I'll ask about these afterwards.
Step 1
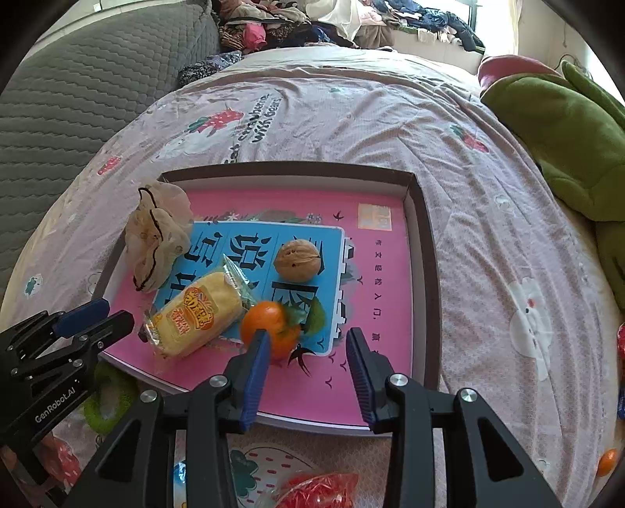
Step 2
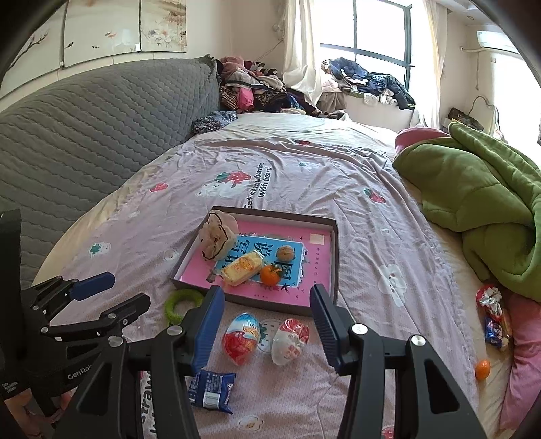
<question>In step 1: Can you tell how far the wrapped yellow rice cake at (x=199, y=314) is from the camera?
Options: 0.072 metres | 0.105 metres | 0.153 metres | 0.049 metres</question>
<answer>0.153 metres</answer>
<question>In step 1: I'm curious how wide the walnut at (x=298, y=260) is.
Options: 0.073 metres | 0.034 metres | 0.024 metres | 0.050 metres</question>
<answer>0.034 metres</answer>
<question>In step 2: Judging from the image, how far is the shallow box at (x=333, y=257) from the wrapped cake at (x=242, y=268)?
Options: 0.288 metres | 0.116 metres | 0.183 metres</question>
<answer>0.183 metres</answer>
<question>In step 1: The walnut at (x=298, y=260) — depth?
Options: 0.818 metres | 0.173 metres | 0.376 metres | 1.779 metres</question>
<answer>0.173 metres</answer>
